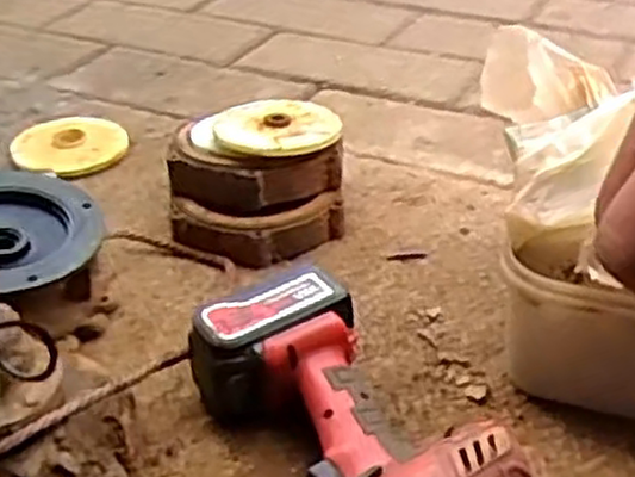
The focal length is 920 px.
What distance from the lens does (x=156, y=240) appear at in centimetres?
78.7

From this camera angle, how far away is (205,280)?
2.404ft

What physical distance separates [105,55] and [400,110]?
40.6cm

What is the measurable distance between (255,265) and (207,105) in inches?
13.25

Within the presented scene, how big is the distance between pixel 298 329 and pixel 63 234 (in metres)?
0.220

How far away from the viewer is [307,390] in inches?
22.19

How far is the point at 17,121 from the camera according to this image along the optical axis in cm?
100.9

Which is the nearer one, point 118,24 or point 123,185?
point 123,185

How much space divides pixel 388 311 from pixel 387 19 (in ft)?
2.160

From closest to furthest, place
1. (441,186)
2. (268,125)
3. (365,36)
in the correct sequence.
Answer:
(268,125) → (441,186) → (365,36)

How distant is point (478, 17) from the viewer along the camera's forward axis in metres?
1.225

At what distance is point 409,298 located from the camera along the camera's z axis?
707 millimetres

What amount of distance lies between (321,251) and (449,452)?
0.288m

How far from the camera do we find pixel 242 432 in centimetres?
59.4

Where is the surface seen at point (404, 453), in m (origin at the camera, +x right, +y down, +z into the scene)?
(0.049, 0.121, 0.513)

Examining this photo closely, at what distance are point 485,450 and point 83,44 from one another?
0.873 metres

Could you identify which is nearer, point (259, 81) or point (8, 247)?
point (8, 247)

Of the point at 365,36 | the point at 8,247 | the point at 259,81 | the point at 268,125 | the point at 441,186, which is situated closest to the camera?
the point at 8,247

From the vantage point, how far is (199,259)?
0.758m

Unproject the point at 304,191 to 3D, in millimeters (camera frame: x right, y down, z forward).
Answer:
(-11, -39, 763)

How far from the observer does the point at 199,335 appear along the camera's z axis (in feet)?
1.898

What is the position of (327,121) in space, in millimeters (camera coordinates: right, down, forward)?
(8, -99, 775)

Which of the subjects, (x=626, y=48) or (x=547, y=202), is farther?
(x=626, y=48)
